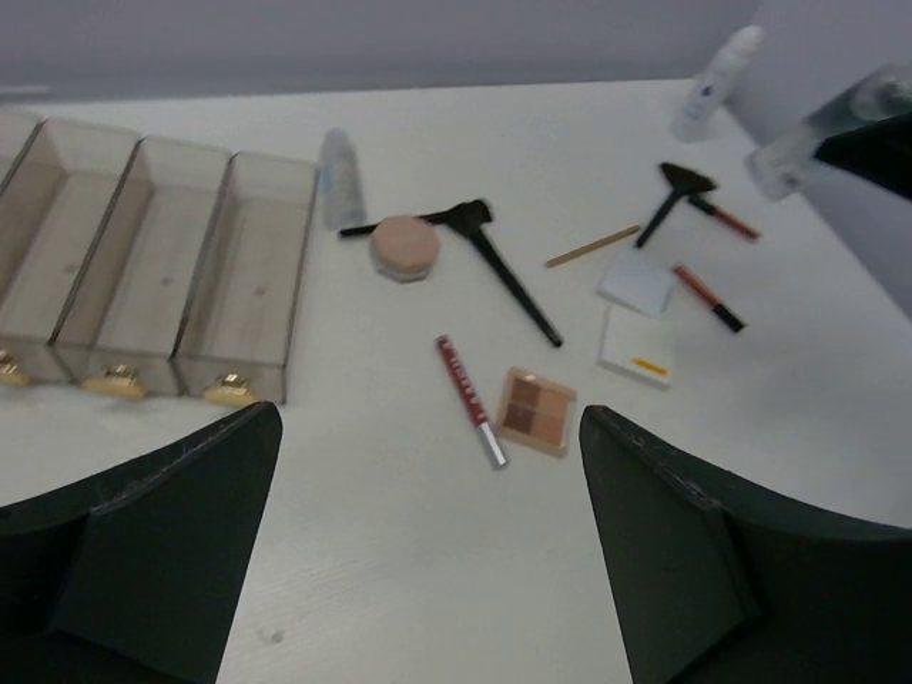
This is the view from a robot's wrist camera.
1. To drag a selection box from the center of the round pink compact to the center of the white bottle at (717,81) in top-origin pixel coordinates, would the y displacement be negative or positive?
negative
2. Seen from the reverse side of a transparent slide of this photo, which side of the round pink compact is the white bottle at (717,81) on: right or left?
left
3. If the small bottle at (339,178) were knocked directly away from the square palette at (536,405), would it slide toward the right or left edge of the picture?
left
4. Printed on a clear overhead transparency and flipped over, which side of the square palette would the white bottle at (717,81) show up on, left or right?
left
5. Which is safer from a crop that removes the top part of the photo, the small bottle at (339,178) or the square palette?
the square palette
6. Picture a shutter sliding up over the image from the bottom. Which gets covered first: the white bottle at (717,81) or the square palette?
the square palette
